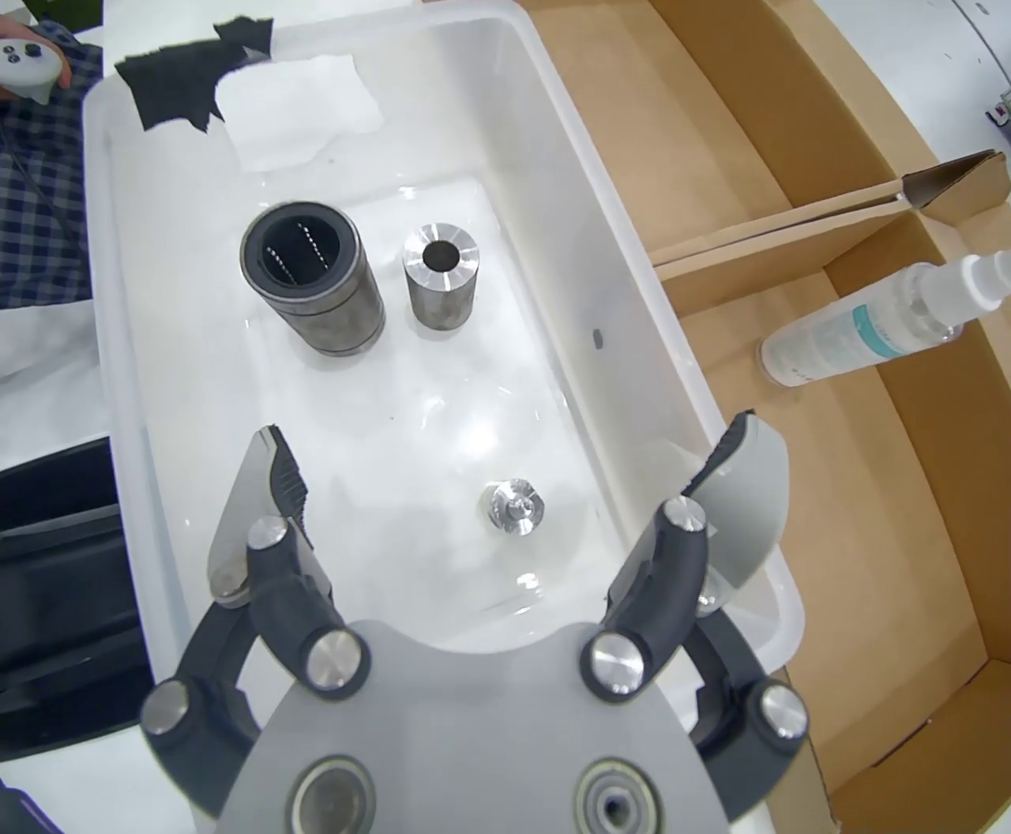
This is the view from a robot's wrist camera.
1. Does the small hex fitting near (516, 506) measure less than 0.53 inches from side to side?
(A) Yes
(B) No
(B)
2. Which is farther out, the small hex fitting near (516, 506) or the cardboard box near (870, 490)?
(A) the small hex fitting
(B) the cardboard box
(B)
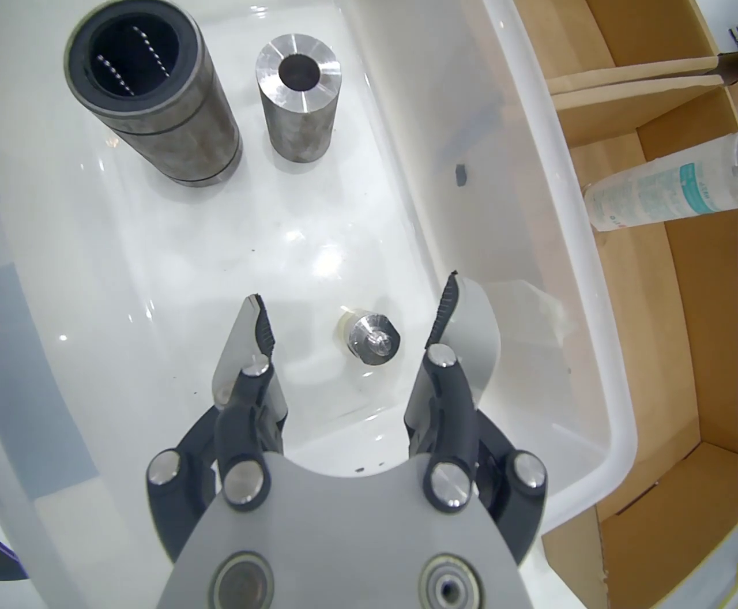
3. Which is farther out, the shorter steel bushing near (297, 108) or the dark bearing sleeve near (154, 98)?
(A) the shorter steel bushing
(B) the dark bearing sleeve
(A)
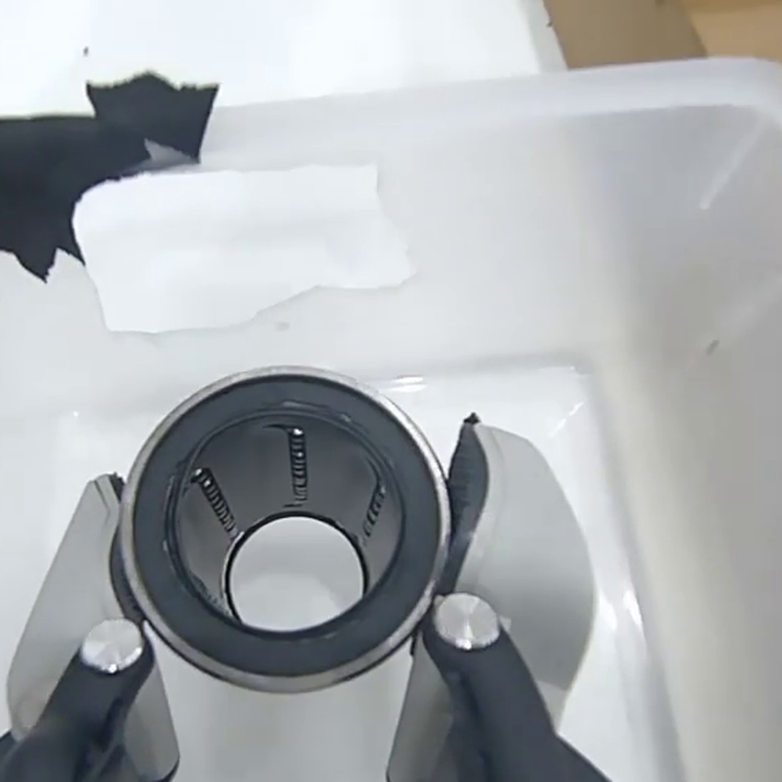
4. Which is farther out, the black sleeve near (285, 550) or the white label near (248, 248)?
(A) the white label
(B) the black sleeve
(B)
